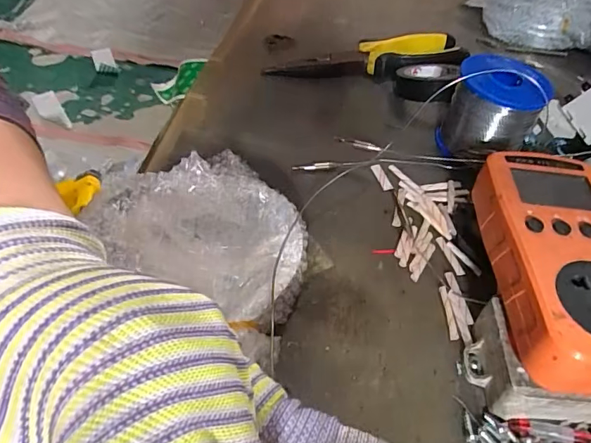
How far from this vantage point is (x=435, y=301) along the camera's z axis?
0.26m

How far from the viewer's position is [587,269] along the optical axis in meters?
0.20

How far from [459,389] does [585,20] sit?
41.2 centimetres

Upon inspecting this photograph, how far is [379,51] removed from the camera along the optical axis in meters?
0.40

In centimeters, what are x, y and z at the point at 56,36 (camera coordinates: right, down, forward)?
(-88.5, -69.1, 174.4)

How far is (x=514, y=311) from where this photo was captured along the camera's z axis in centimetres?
20.7

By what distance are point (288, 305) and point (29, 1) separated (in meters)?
2.02

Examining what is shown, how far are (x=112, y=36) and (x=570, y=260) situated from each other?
1.85 meters

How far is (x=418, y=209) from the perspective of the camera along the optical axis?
11.97 inches

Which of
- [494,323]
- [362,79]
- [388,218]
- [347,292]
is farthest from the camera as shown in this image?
[362,79]

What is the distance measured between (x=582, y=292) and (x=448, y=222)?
0.11 m

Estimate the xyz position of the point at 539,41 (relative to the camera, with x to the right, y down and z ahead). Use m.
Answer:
(0.261, -0.193, 0.455)

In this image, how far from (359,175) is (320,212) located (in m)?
0.05

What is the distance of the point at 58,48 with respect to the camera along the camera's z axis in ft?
5.55

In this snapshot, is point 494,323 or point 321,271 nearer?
point 494,323

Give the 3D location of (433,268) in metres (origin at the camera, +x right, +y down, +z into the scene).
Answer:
(0.084, 0.029, 0.275)

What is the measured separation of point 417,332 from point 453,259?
5.7 cm

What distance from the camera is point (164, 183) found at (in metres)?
0.24

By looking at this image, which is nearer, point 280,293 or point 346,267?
point 280,293

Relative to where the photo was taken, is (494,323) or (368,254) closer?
(494,323)

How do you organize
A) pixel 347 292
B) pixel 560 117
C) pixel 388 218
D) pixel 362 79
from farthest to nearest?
1. pixel 362 79
2. pixel 560 117
3. pixel 388 218
4. pixel 347 292

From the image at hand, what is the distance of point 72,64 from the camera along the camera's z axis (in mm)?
1667

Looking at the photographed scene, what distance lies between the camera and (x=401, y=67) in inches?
15.47
